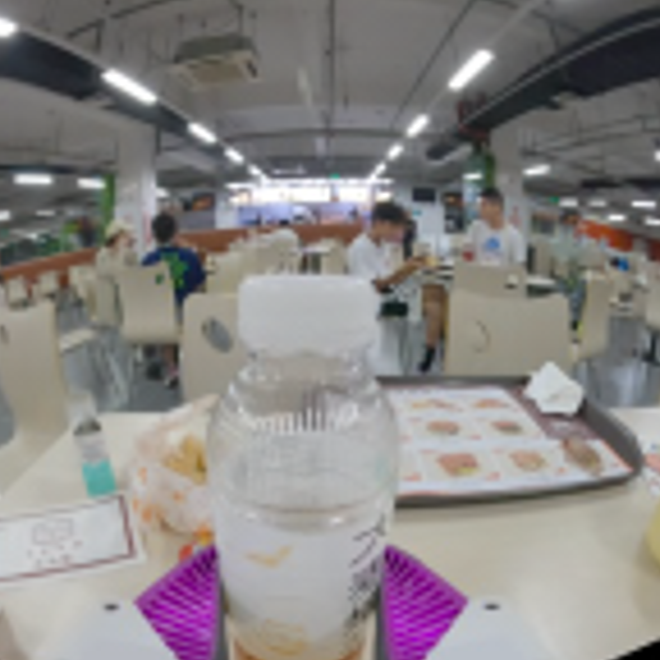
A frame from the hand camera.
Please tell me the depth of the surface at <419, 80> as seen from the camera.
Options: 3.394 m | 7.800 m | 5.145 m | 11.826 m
5.145 m
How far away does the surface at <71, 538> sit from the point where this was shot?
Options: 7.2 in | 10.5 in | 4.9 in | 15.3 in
10.5 in
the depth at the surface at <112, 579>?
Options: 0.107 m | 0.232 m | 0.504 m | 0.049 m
0.232 m
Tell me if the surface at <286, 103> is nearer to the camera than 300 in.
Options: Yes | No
Yes
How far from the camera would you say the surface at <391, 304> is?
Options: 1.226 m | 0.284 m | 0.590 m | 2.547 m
2.547 m
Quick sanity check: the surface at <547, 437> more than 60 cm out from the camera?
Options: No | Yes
No
